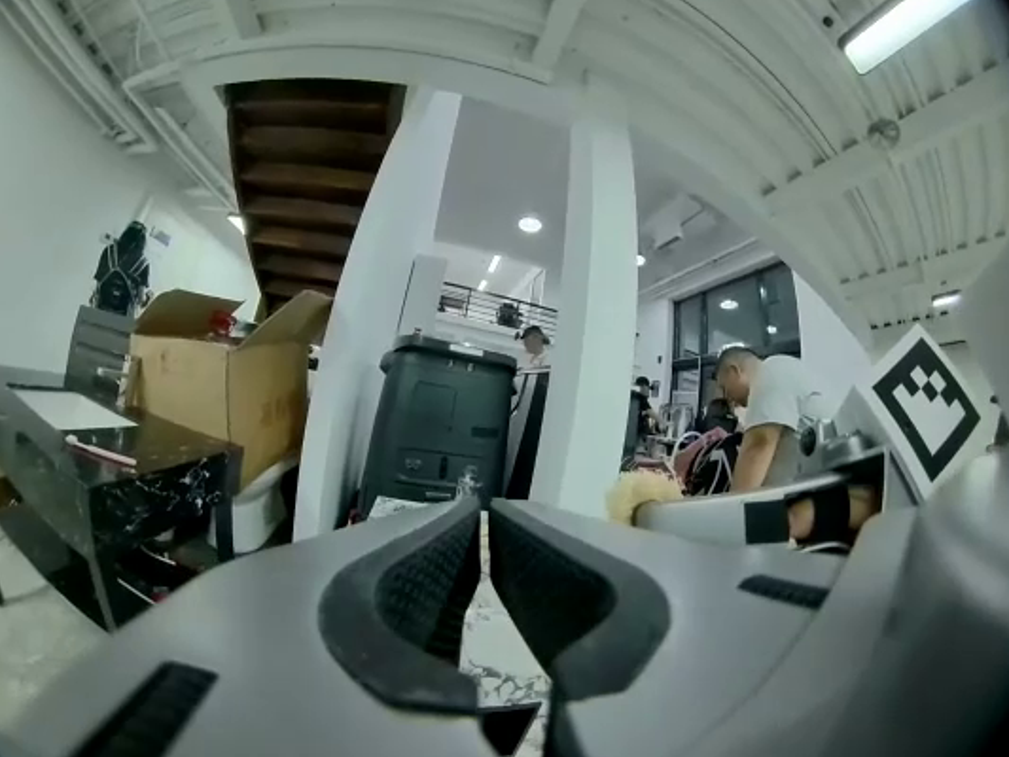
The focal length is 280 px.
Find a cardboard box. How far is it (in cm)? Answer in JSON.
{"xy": [222, 375], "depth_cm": 64.5}
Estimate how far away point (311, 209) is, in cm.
184.6
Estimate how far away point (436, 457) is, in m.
1.04
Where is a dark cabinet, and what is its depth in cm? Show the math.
Pixel: (442, 421)
Endpoints: (373, 421), (509, 437)
Size in the image = sqrt((509 - 373)^2 + (437 - 421)^2) = 137 px
Actual size ≈ 54.6 cm
Depth = focal length * actual size / size in the image = 280 * 54.6 / 137 = 111.6 cm
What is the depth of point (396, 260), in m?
1.48
